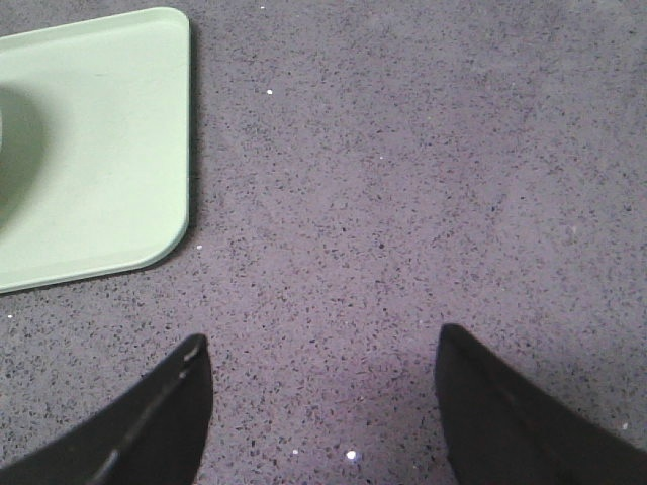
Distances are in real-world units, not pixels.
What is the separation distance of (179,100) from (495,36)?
0.254 m

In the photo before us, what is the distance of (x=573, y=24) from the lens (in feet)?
1.280

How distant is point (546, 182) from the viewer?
318 millimetres

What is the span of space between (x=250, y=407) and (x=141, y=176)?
0.611ft

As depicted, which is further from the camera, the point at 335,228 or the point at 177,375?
the point at 335,228

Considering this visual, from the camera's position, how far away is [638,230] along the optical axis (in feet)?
0.959

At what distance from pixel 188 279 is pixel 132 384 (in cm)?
6.8

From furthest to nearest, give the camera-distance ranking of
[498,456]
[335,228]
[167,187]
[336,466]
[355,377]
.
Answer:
[167,187]
[335,228]
[355,377]
[336,466]
[498,456]

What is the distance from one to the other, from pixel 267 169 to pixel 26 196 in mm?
176

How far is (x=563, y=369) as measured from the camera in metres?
0.258

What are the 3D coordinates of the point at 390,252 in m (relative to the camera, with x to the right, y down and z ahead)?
(0.043, 0.013, 0.305)

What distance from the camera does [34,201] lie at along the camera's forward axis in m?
0.359

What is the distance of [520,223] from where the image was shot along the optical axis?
0.305 meters

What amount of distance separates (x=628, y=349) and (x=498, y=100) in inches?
7.35

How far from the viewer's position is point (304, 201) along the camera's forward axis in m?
0.333

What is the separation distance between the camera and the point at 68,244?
0.336 m

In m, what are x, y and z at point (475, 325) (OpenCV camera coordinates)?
(0.085, 0.052, 0.275)

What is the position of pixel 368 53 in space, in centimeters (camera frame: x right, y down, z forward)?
(3.9, -14.4, 40.4)

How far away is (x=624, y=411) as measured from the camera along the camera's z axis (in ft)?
0.799

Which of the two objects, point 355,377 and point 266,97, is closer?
point 355,377

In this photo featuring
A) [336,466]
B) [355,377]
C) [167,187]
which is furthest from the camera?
[167,187]

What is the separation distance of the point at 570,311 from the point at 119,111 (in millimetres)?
350

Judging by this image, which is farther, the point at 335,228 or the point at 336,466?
the point at 335,228
